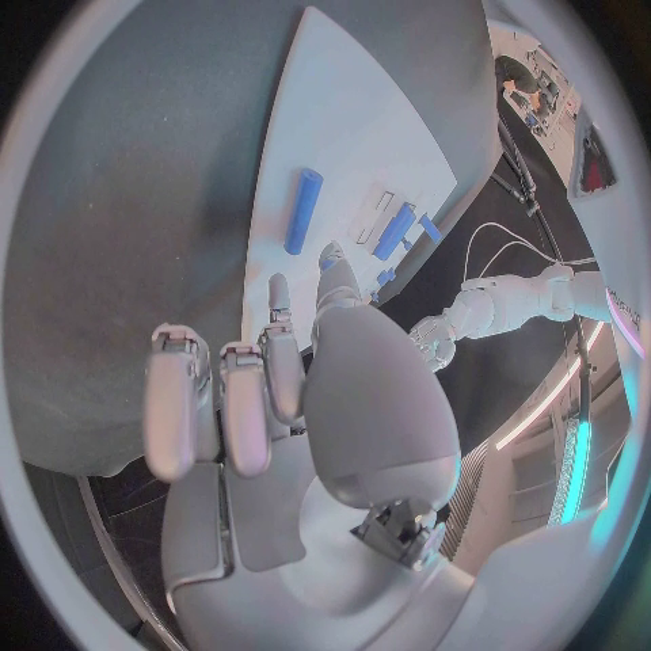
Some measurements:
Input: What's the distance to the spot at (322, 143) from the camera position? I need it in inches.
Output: approx. 4 inches
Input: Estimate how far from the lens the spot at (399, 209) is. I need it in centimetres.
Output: approx. 17 centimetres
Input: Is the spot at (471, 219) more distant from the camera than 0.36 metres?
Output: yes
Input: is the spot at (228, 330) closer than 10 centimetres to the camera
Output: no
